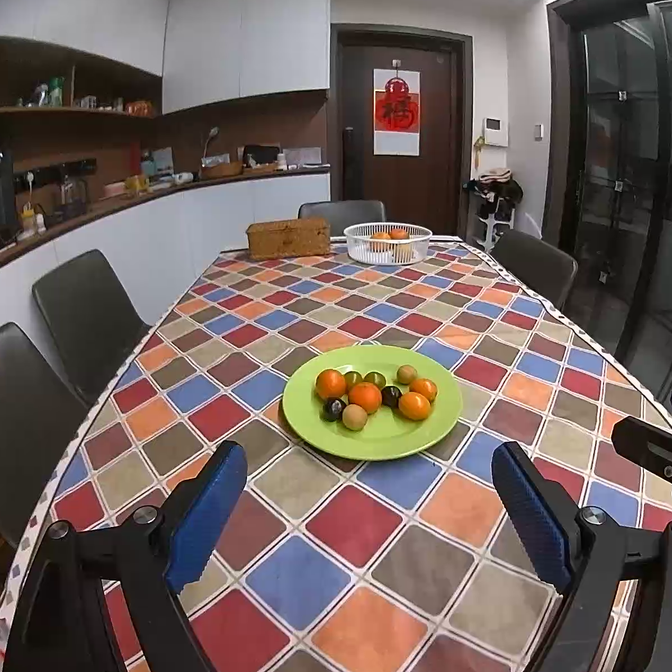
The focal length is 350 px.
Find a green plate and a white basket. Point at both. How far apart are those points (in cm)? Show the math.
Green plate: at (387, 437), depth: about 37.8 cm
White basket: at (368, 249), depth: about 91.4 cm
Difference across the image: about 37.4 cm
Depth difference = 91.4 - 37.8 = 53.6 cm
Distance = sqrt(difference across the image^2 + depth difference^2) = sqrt(37.4^2 + 53.6^2) = 65.4 cm
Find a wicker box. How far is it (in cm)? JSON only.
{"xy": [299, 237], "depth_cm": 98.4}
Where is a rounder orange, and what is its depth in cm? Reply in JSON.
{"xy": [365, 394], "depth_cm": 40.2}
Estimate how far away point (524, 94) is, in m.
1.627
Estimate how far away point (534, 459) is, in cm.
34.7
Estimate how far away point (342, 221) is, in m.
1.322
